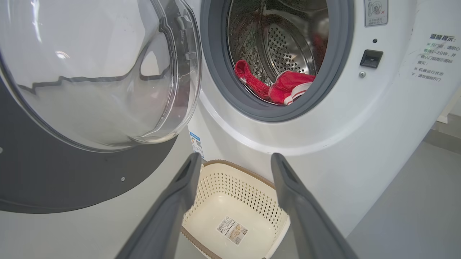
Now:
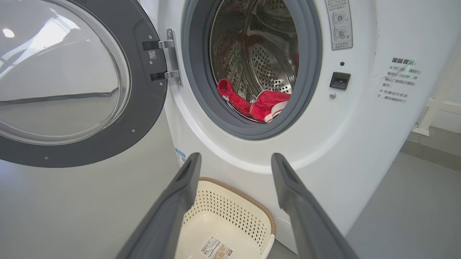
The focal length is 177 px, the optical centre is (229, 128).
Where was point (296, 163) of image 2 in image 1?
[318, 144]
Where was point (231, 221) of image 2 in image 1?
[245, 202]
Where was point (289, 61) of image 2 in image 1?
[308, 42]
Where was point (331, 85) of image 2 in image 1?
[361, 64]
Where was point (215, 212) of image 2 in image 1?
[230, 193]
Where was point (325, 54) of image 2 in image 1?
[357, 30]
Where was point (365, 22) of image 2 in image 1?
out of view
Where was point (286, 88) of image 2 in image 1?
[302, 71]
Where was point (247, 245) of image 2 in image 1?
[262, 224]
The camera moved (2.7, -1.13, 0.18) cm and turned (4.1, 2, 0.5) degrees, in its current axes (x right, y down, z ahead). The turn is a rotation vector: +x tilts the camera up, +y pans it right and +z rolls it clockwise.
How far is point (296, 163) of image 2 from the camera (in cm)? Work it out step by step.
Match in image 1: (318, 144)
Lens distortion: small
With the camera's turn undone = (318, 144) rotated by (-4.1, -2, -0.5) degrees = (311, 156)
Parallax in x = 311 − 296 = 15 px
Pixels from centre = 311 − 229 = 82 px
Depth = (focal length × move right − pixels from centre × move ahead) ÷ parallax = (177 × 2.7 − 82 × 0.18) ÷ 15 = (477.9 − 14.76) ÷ 15 = 463.14 ÷ 15 = 30.9 cm
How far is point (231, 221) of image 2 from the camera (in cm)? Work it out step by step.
Match in image 1: (245, 202)
Lens distortion: small
With the camera's turn undone = (245, 202) rotated by (-4.1, -2, -0.5) degrees = (240, 217)
Parallax in x = 240 − 231 = 9 px, too small to triangulate
Depth ≈ 50.4 cm
